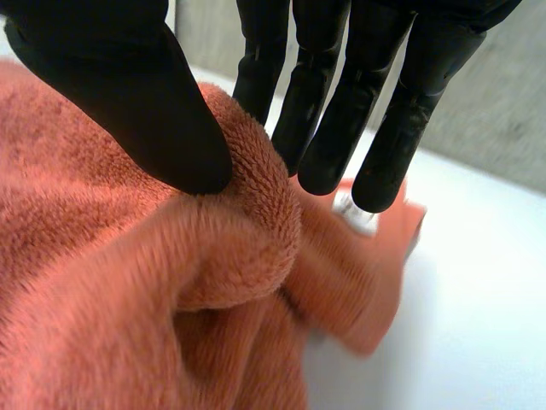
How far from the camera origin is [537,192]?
466 mm

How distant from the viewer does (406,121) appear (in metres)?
0.11

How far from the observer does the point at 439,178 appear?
1.476ft

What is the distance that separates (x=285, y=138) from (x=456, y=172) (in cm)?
42.9

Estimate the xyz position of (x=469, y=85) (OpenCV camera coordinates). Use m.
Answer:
(0.295, -0.172, 0.493)

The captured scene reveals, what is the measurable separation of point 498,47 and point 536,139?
0.451 ft

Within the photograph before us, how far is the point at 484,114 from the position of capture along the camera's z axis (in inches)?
19.32

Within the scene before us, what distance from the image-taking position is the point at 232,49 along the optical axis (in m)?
0.76

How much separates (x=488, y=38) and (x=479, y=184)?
205 mm

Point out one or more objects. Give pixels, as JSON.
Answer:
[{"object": "white label", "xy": [355, 213]}]

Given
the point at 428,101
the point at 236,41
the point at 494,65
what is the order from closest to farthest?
1. the point at 428,101
2. the point at 494,65
3. the point at 236,41

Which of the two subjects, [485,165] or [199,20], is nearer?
[485,165]

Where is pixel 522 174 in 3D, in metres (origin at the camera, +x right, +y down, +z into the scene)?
(0.364, -0.040, 0.480)

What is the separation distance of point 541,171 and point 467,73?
6.80 inches

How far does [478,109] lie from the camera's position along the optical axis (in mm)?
494

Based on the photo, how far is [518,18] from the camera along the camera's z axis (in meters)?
0.44

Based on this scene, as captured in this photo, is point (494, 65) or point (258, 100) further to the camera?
point (494, 65)

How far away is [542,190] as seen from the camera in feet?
1.53
